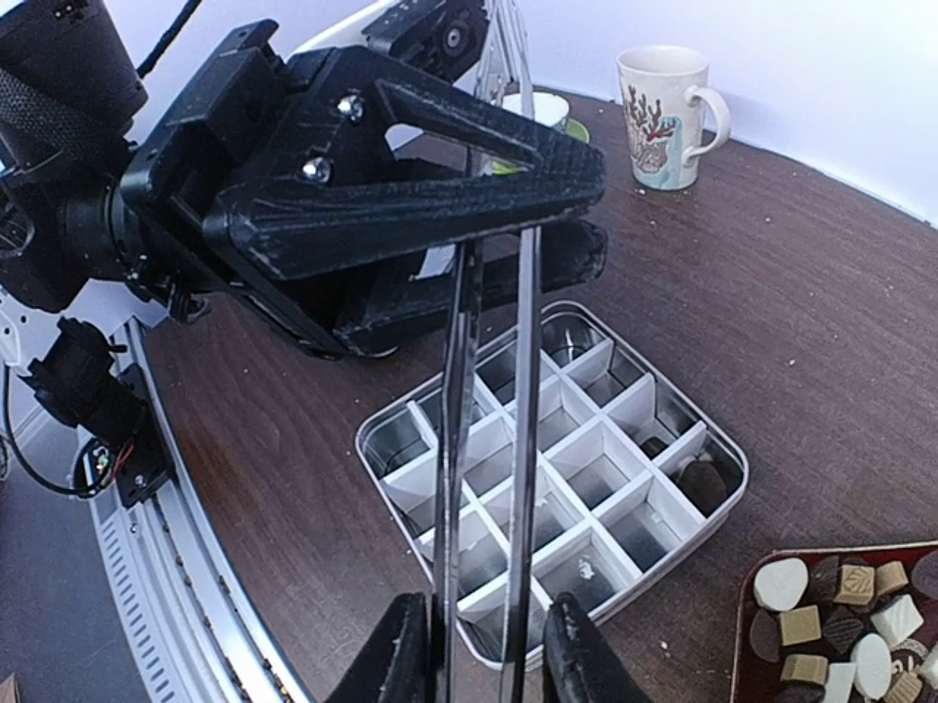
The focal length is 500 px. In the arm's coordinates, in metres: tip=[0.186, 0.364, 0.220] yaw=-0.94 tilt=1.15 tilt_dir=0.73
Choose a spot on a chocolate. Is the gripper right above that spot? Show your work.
Chocolate: pixel (764, 633)
Going straight down, the gripper lands at: (562, 671)
Gap right in the picture ≈ 0.117 m
Gap up in the picture ≈ 0.001 m
Picture right, in the arm's axes = (cos(yaw), sin(yaw)) = (cos(-0.94), sin(-0.94)) = (0.590, -0.808)
Picture up, in the arm's axes = (-sin(yaw), cos(yaw)) = (0.808, 0.590)
Move = gap right · picture right + gap up · picture up = 0.117 · (0.590, -0.808) + 0.001 · (0.808, 0.590) = (0.070, -0.094) m
New position = tip + move = (0.186, 0.364) + (0.070, -0.094) = (0.256, 0.270) m
Distance to move = √(0.070² + (-0.094)²) = 0.117 m
Lined up (within 0.02 m)? 0.117 ≥ 0.02, so no
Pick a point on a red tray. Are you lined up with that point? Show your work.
Red tray: pixel (756, 677)
Going straight down, the gripper lands at: (562, 671)
Gap right in the picture ≈ 0.111 m
Gap up in the picture ≈ -0.024 m
Picture right, in the arm's axes = (cos(yaw), sin(yaw)) = (cos(-0.94), sin(-0.94)) = (0.590, -0.808)
Picture up, in the arm's axes = (-sin(yaw), cos(yaw)) = (0.808, 0.590)
Move = gap right · picture right + gap up · picture up = 0.111 · (0.590, -0.808) + (-0.024) · (0.808, 0.590) = (0.046, -0.104) m
New position = tip + move = (0.186, 0.364) + (0.046, -0.104) = (0.232, 0.260) m
Distance to move = √(0.046² + (-0.104)²) = 0.114 m
Lined up (within 0.02 m)? 0.114 ≥ 0.02, so no
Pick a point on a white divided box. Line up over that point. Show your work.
White divided box: pixel (584, 519)
Going straight down, the gripper lands at: (562, 671)
Gap right in the picture ≈ 0.021 m
Gap up in the picture ≈ 0.078 m
Picture right, in the arm's axes = (cos(yaw), sin(yaw)) = (cos(-0.94), sin(-0.94)) = (0.590, -0.808)
Picture up, in the arm's axes = (-sin(yaw), cos(yaw)) = (0.808, 0.590)
Move = gap right · picture right + gap up · picture up = 0.021 · (0.590, -0.808) + 0.078 · (0.808, 0.590) = (0.075, 0.029) m
New position = tip + move = (0.186, 0.364) + (0.075, 0.029) = (0.261, 0.393) m
Distance to move = √(0.075² + 0.029²) = 0.080 m
Lined up before the move (within 0.02 m)? 0.080 ≥ 0.02, so no
